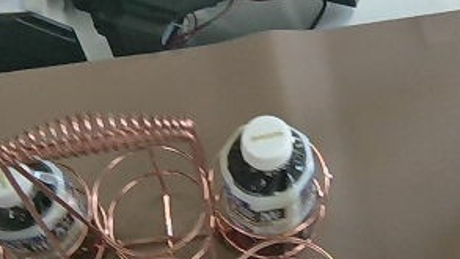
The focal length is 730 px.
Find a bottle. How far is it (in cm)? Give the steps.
Location: (266, 160)
Edges: (223, 176), (313, 176)
Size in the image = 313 - 223 = 90 px
True size ~ 5.7 cm
Depth = focal length * true size / size in the image = 730 * 5.7 / 90 = 46.2 cm
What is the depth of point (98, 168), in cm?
67.0
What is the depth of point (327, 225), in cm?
63.5
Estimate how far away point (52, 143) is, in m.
0.332
